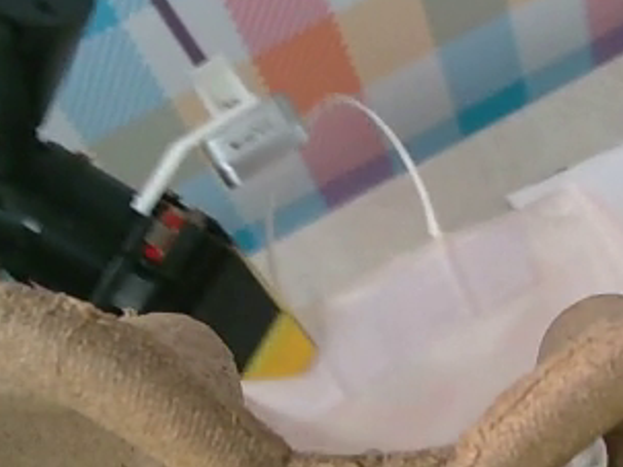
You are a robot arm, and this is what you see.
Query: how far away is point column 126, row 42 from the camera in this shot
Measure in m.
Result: 0.727 m
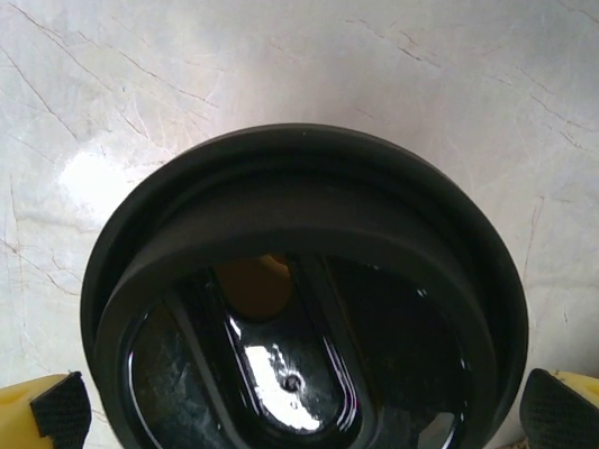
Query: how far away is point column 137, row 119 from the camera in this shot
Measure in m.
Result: 0.184 m
